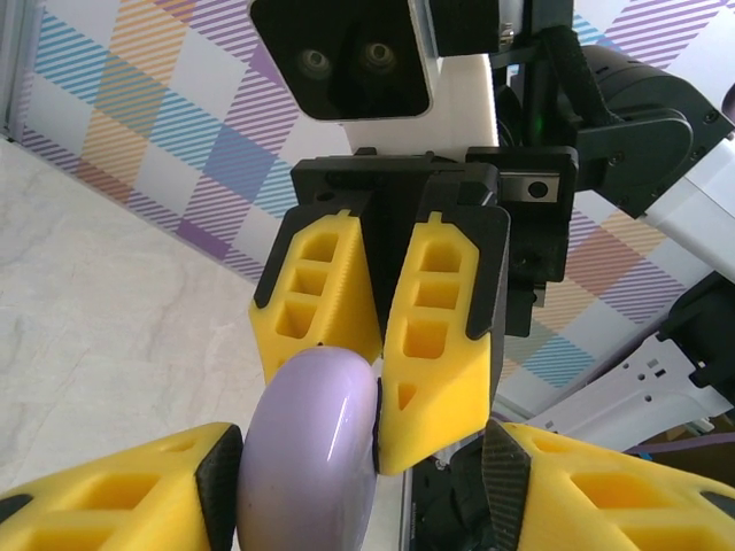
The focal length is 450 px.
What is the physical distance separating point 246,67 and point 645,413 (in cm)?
59.8

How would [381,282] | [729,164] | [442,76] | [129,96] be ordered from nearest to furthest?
[442,76]
[381,282]
[729,164]
[129,96]

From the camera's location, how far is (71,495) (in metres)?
0.062

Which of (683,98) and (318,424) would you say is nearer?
(318,424)

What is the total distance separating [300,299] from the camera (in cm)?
12.4

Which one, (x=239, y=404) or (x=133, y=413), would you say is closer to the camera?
(x=133, y=413)

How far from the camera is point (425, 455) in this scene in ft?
0.348

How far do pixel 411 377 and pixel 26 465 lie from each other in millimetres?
402

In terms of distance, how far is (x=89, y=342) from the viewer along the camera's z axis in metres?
0.466

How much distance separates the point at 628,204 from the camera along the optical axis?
227 mm

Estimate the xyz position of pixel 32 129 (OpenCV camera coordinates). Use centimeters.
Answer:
(-50.2, -22.6, 68.2)

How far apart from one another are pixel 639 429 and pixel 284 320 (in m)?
0.376

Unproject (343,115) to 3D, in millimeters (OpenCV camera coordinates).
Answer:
(-5, -48, 134)

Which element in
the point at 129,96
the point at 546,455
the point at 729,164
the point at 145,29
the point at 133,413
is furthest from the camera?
the point at 129,96

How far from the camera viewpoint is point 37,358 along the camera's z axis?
42.6 centimetres

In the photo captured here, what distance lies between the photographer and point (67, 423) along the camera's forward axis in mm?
399

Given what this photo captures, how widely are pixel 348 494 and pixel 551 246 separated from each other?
0.103m

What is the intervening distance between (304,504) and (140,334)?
0.496 m

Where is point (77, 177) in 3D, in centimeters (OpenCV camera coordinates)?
(-45.3, -15.9, 71.4)

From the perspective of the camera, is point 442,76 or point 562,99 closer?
point 442,76

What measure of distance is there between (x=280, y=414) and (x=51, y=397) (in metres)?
0.431

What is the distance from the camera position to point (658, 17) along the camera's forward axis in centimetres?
51.4

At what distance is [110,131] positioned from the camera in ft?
2.195
